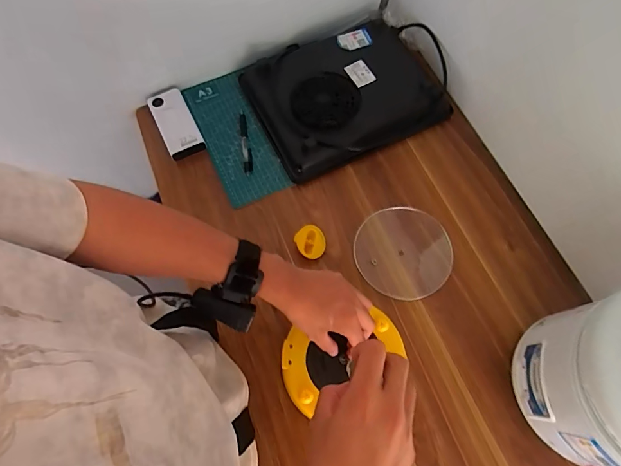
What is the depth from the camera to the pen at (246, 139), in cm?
74.5
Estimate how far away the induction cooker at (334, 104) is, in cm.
76.3
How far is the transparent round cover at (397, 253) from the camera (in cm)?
64.7
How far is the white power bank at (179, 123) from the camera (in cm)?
76.1
